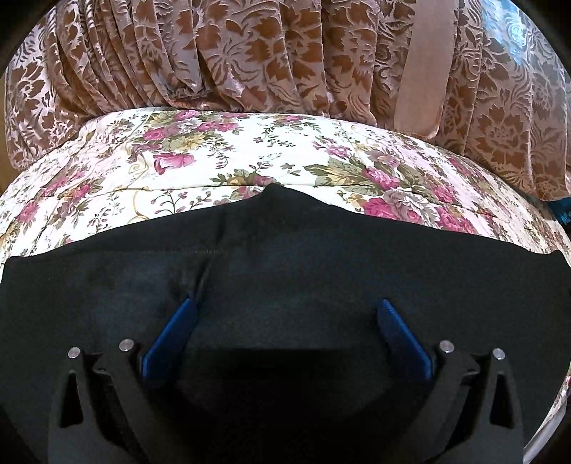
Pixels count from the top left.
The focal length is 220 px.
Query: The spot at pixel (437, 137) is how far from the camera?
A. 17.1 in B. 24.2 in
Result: A
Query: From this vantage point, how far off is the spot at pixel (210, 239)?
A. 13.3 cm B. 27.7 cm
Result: A
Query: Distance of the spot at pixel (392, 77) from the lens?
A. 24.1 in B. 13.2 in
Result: B
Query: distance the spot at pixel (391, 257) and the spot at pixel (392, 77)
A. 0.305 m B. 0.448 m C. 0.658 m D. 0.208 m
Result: B
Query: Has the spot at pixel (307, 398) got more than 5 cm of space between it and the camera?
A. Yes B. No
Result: A
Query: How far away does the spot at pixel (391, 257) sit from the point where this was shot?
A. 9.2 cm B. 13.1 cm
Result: B
